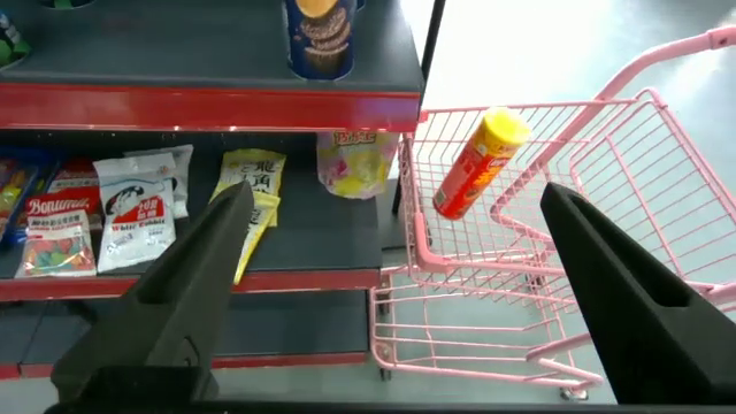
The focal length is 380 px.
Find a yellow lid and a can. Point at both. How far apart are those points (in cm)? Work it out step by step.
Yellow lid: pixel (504, 124), depth ≈ 51.8 cm
Can: pixel (317, 17), depth ≈ 30.3 cm
Offset in the image plane ≈ 23.1 cm
Depth offset = 51.8 - 30.3 = 21.5 cm
Straight-line distance = sqrt(offset in the image plane^2 + depth offset^2) = sqrt(23.1^2 + 21.5^2) = 31.6 cm
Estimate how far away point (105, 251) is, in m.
0.67
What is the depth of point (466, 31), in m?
2.25
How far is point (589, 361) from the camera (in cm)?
119.8
